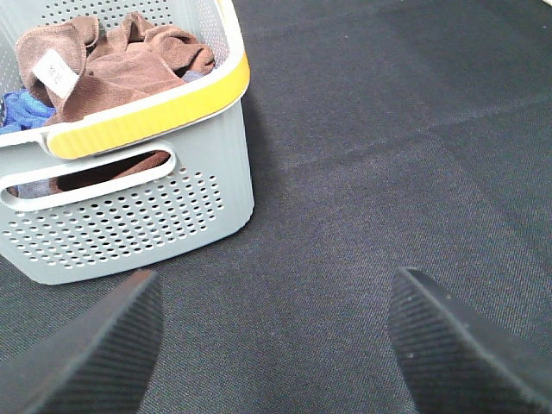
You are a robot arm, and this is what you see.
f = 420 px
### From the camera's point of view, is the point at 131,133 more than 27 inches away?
no

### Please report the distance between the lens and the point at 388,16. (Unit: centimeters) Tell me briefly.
Looking through the camera, the point at 388,16 is about 68.4 centimeters away.

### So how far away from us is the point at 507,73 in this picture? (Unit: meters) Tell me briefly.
The range from the camera to the point at 507,73 is 0.565 meters.

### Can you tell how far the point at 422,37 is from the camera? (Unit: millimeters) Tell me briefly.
Along the camera's viewing axis, the point at 422,37 is 638 millimeters out.

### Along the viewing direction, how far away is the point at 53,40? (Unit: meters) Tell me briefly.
The camera is separated from the point at 53,40 by 0.386 meters.

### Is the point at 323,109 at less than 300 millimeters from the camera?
no

